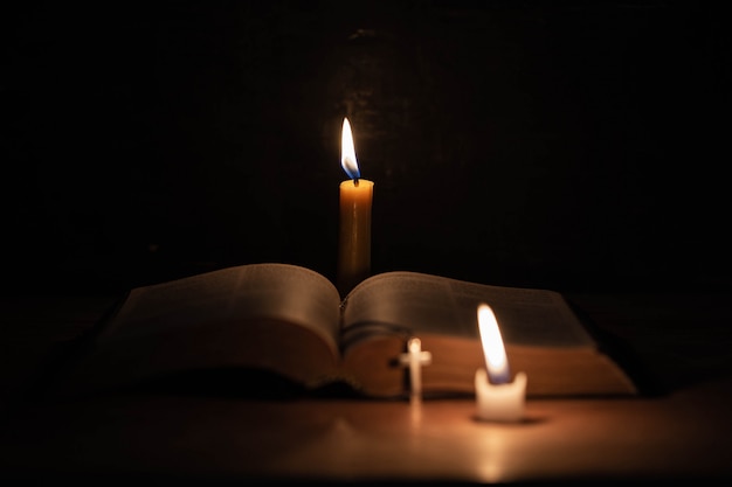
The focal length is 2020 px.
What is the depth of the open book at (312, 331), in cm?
93.3
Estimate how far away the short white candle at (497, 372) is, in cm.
90.1
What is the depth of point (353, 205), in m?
1.07
